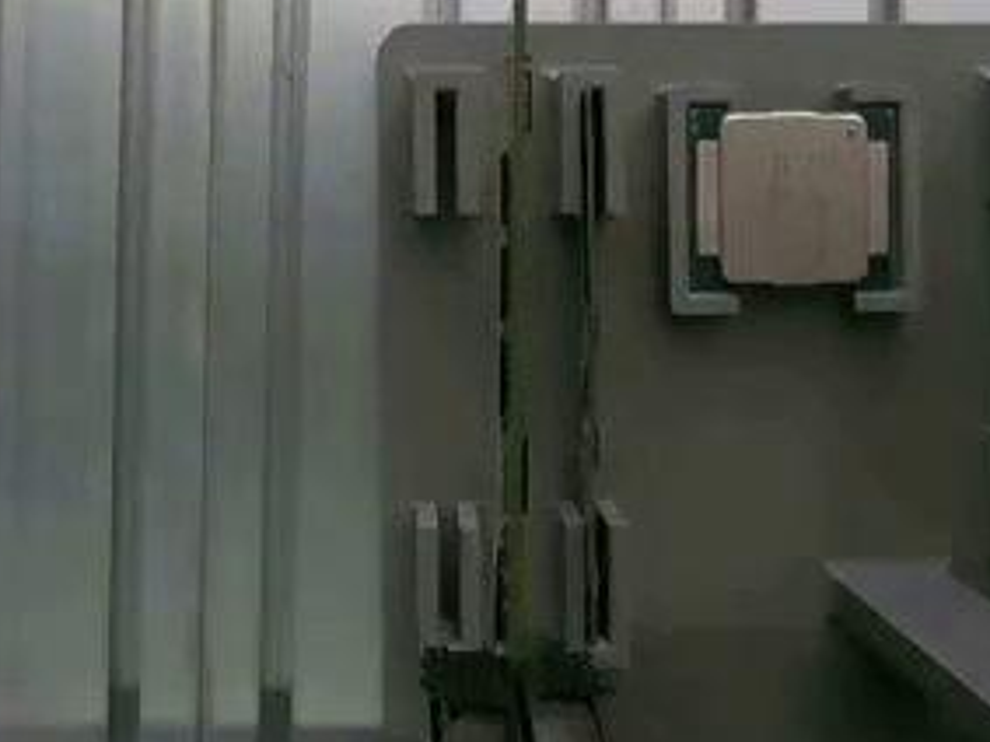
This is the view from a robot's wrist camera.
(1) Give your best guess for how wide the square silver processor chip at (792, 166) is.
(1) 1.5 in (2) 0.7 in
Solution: 1
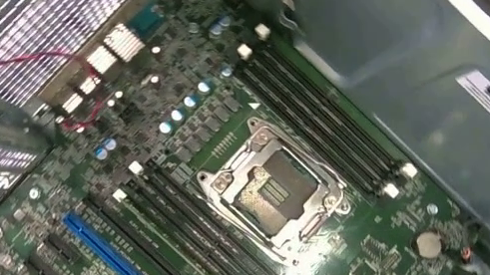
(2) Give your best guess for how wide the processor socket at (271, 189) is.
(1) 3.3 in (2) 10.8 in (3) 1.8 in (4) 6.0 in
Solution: 1
